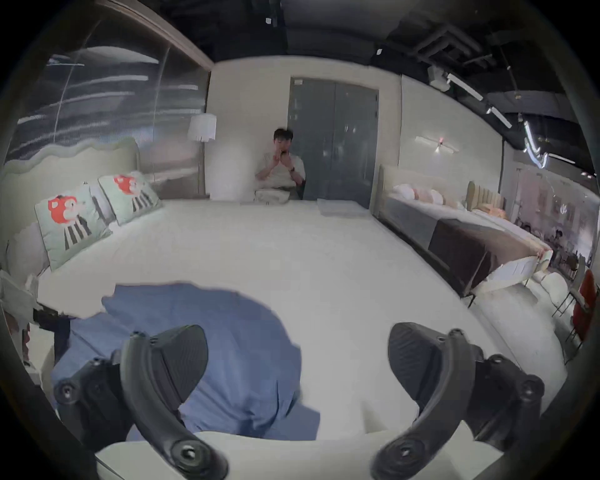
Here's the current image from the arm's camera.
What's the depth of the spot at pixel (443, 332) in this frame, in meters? ~0.257m.
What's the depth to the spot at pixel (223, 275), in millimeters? ~407mm.
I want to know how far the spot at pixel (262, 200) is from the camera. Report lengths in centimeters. ~108.7cm.
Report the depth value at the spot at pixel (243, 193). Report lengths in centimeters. ~272.9cm.
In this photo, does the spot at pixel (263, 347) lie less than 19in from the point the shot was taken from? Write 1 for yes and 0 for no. 1
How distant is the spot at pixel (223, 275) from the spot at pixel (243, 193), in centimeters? ~258.2cm.
